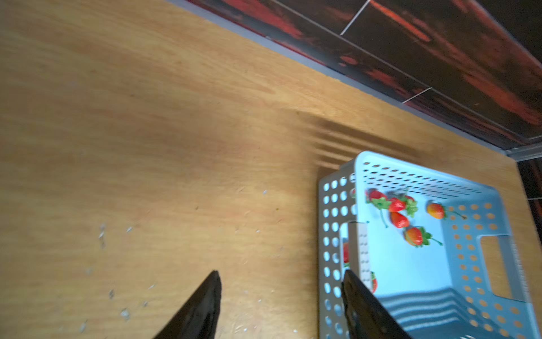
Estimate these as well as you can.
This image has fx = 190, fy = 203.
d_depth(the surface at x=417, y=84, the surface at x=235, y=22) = 3.5 inches
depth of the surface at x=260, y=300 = 7.8 inches
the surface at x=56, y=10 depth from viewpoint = 7.5 inches
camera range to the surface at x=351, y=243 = 6.7 inches
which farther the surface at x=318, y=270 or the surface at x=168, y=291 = the surface at x=318, y=270
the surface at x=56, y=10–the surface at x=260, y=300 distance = 13.6 inches
